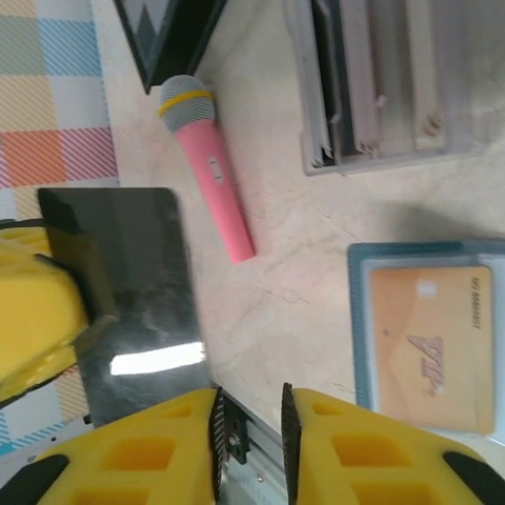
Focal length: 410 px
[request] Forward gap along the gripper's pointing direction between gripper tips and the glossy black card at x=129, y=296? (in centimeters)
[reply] The forward distance from the fingertips along the gripper's axis to the glossy black card at x=129, y=296 is 2.5 cm.
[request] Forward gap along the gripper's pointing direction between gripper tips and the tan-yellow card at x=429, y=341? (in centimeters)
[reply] The along-axis distance from the fingertips to the tan-yellow card at x=429, y=341 works out to 9.7 cm.
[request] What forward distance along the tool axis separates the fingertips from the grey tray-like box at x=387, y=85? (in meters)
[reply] In the gripper's forward direction, the gap from the tips to the grey tray-like box at x=387, y=85 measures 0.107 m.
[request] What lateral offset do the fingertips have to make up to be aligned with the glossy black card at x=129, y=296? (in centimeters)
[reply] Compared with the fingertips, the glossy black card at x=129, y=296 sits off to the side by 3.2 cm left.
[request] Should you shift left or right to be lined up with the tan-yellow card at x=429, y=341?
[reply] The lateral correction needed for the tan-yellow card at x=429, y=341 is to the right.
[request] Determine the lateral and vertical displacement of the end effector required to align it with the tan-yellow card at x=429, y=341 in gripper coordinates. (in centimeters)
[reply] To center the tan-yellow card at x=429, y=341 on the tool axis, the gripper moves 8.9 cm right and 5.7 cm down.
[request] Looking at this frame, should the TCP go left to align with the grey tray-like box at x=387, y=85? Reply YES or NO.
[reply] NO
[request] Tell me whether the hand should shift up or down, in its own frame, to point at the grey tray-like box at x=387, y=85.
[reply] In the end effector's frame, pointing straight at the grey tray-like box at x=387, y=85 requires the gripper to move up.
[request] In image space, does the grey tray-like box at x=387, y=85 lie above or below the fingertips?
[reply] The grey tray-like box at x=387, y=85 appears above the fingertips in the picture.
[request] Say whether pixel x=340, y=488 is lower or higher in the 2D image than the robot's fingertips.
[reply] Pixel x=340, y=488 is lower in the 2D image.
